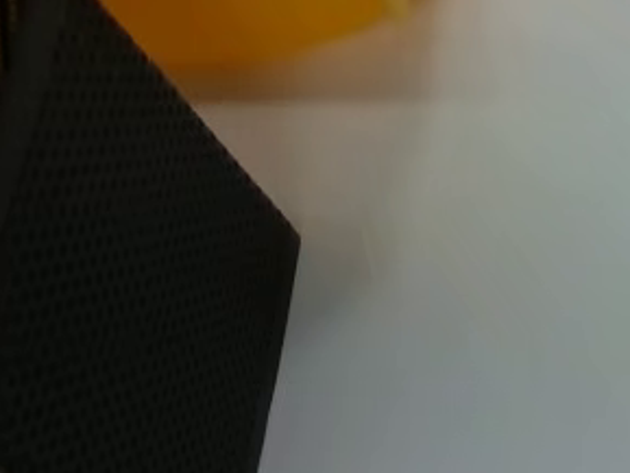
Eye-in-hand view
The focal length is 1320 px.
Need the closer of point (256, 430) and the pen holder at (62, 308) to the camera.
the pen holder at (62, 308)
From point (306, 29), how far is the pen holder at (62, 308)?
10.9 cm
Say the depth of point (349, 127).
29.7 cm
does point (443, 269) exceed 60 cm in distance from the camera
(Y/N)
N
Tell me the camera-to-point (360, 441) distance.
26.6 cm
